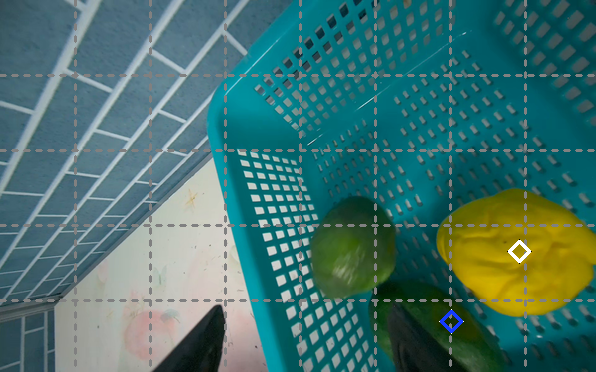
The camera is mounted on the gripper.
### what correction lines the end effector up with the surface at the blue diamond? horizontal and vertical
In the wrist camera view, aligning the jaws with the surface at the blue diamond takes a move of 9.2 centimeters to the right and 3.6 centimeters down.

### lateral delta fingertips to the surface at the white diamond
The left/right gap between the gripper fingers and the surface at the white diamond measures 11.8 centimeters to the right.

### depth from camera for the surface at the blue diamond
The distance from the camera to the surface at the blue diamond is 12.8 centimeters.

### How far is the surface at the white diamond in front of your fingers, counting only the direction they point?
Moving straight along its axis, the tool tip reaches the level of the surface at the white diamond after 2.4 centimeters.

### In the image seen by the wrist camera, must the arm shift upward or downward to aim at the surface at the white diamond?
To aim directly at the surface at the white diamond, the end effector must shift, in its own camera frame, up.

